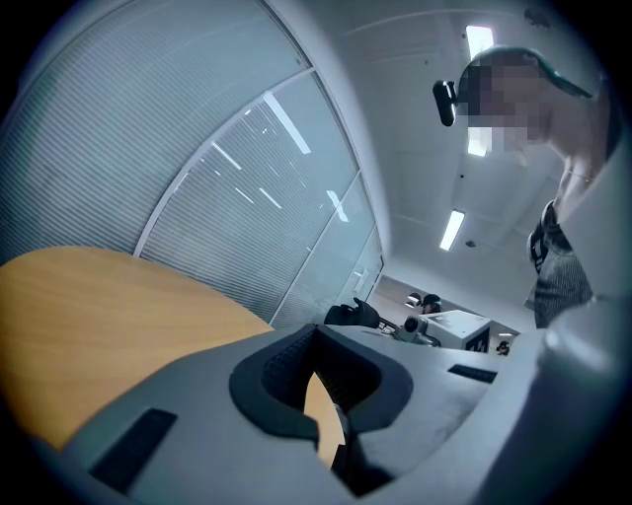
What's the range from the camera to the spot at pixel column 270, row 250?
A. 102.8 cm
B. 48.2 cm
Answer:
A.
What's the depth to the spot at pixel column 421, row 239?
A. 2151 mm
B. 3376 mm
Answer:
B.
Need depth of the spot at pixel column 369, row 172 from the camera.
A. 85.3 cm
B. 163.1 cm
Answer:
B.
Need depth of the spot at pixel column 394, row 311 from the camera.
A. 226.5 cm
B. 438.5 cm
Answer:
B.
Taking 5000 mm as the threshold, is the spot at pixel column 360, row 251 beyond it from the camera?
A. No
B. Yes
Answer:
A.
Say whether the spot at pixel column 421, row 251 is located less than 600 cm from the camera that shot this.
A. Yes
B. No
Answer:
A.
